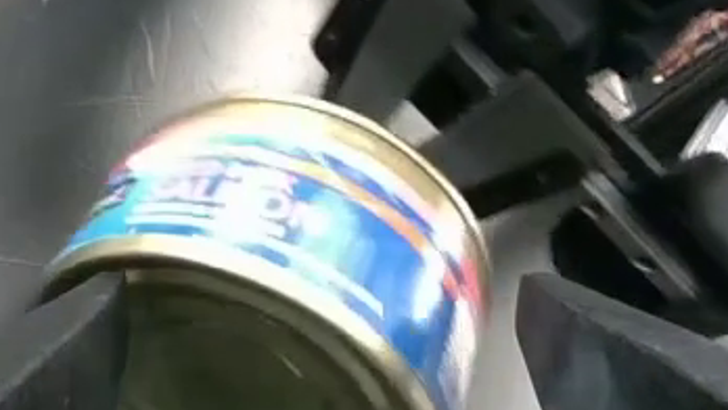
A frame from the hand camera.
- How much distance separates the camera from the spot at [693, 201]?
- 17 cm
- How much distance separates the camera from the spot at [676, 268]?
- 18 cm
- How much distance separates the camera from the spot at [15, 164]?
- 16 cm
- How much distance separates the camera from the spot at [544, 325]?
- 10 cm
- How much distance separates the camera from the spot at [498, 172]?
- 16 cm
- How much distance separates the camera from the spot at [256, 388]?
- 12 cm
